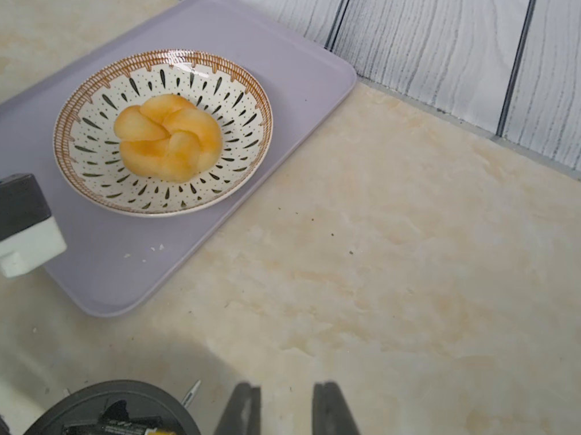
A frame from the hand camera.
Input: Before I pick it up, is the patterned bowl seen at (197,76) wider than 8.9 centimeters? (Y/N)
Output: Y
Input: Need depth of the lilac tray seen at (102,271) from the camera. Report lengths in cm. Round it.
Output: approx. 31 centimeters
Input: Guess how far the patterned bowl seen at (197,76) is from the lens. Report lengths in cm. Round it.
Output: approx. 42 centimeters
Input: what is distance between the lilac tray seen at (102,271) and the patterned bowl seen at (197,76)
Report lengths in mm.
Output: approx. 209 millimeters
